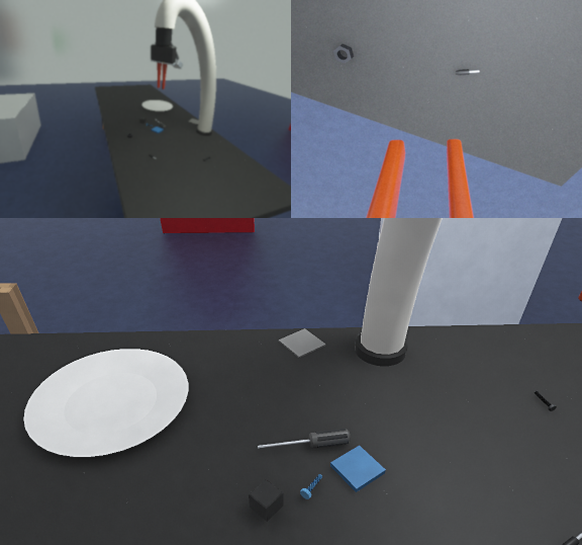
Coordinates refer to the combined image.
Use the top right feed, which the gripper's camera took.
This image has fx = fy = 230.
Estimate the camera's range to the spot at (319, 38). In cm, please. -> 37.9cm.
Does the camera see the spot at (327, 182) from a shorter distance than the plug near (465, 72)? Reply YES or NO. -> NO.
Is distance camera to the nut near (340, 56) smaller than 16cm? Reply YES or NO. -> NO.
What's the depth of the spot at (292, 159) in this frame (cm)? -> 160.7cm.
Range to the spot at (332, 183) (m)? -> 1.730m.
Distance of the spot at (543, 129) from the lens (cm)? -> 46.6cm.
